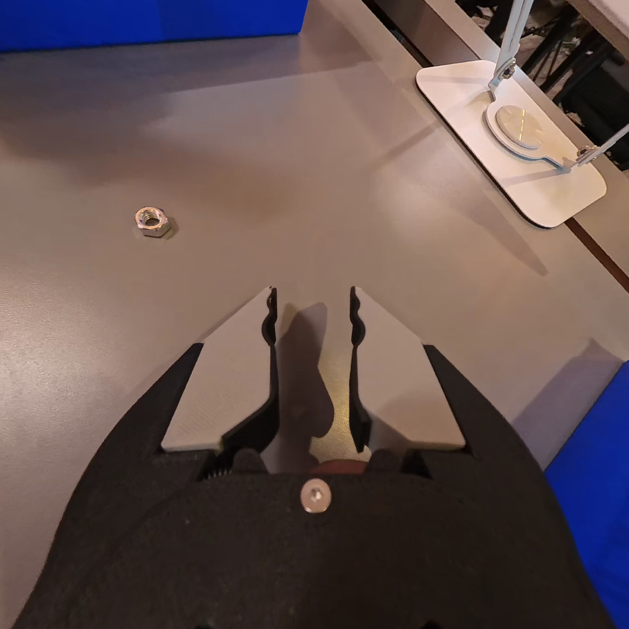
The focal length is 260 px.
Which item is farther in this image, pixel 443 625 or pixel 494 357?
pixel 494 357

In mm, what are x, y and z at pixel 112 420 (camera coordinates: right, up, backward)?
(-99, -52, -129)

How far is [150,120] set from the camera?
0.628ft

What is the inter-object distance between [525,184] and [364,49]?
0.227m

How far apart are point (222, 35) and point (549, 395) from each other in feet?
1.320

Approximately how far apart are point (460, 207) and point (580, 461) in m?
0.207

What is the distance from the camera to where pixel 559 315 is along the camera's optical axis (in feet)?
0.749

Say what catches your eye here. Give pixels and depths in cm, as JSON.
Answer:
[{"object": "blue wall", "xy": [149, 17], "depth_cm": 19.8}]

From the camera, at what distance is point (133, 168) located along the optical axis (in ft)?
0.577

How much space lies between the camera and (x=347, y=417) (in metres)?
0.157

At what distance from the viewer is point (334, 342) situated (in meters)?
0.171

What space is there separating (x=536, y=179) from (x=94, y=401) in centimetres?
42.0

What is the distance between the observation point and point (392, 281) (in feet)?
0.648

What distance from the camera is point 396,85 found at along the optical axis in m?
0.282

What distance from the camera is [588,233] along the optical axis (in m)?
0.278

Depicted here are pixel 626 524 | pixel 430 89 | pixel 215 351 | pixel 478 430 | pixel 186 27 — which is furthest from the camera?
pixel 430 89

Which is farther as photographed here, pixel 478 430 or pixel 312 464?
pixel 312 464

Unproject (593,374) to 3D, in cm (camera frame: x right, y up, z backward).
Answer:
(22.7, -4.9, -21.5)
